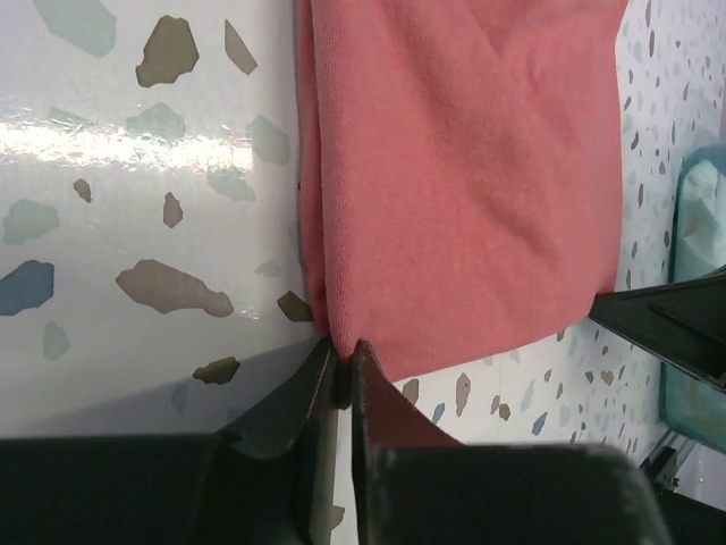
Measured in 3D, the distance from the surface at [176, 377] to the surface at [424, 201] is 4 inches.
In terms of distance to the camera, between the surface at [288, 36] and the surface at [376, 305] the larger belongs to the surface at [376, 305].
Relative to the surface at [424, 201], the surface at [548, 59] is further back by 2 inches.
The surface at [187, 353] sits 5 inches from the camera.
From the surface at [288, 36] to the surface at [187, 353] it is 4 inches.
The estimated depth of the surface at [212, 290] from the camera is 5 inches.
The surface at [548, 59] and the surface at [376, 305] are 6 inches apart.
